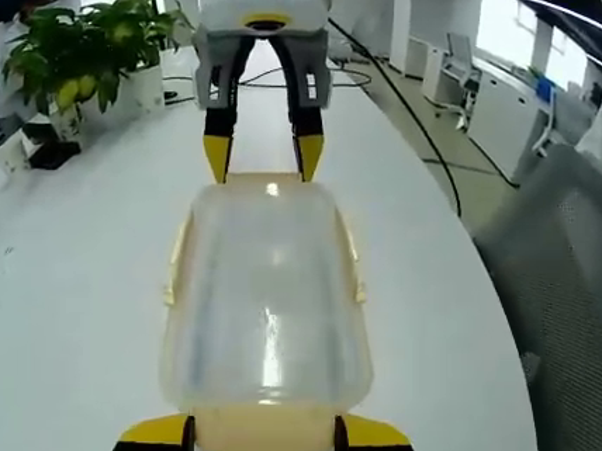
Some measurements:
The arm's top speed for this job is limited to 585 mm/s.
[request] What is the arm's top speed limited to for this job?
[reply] 585 mm/s
[request] Range to the white table at (31, 311)?
[reply] roughly 20cm
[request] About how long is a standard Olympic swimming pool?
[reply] 50 metres
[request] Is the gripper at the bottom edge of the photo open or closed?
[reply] Partly open, around the container's end
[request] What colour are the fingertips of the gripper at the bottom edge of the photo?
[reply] Yellow
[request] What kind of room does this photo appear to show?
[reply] An office
